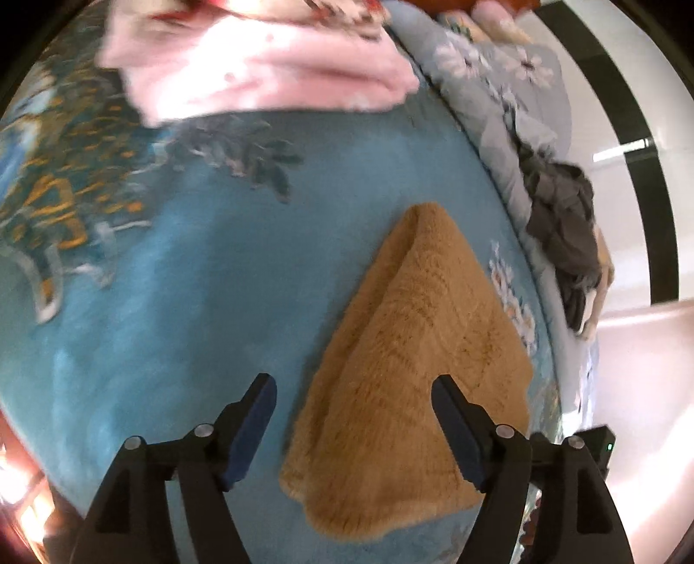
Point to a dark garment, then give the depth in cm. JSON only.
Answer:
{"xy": [564, 217], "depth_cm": 38.0}

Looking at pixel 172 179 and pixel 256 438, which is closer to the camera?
pixel 256 438

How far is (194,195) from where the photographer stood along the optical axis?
0.129m

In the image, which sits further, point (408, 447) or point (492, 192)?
point (492, 192)

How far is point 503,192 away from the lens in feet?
1.302

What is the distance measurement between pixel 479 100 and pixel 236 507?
609 mm

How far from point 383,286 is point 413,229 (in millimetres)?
61

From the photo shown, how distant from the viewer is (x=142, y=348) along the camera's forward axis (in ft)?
0.341

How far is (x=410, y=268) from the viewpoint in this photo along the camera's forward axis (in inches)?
6.46

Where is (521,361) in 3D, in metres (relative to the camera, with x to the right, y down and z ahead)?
(0.188, 0.064, 0.245)

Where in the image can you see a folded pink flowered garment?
[260,64]

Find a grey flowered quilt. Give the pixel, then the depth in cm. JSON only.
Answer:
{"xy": [498, 100], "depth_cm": 38.6}

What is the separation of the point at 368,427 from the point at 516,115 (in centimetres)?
63.6

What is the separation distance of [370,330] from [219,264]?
94mm

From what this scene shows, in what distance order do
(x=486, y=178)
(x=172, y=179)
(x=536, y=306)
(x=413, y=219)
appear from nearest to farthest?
(x=172, y=179) < (x=413, y=219) < (x=486, y=178) < (x=536, y=306)

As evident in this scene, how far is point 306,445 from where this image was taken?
12.6 centimetres

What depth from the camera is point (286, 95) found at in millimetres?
160

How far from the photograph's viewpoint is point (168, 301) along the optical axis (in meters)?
0.116

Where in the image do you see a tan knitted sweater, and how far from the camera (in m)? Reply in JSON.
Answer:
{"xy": [411, 372], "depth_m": 0.137}

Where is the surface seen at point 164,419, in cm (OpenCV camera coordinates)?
(-9.9, 6.1, 10.5)

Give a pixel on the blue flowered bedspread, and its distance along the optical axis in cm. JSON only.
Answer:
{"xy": [182, 304], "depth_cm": 12.1}

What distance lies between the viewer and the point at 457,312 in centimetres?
17.5
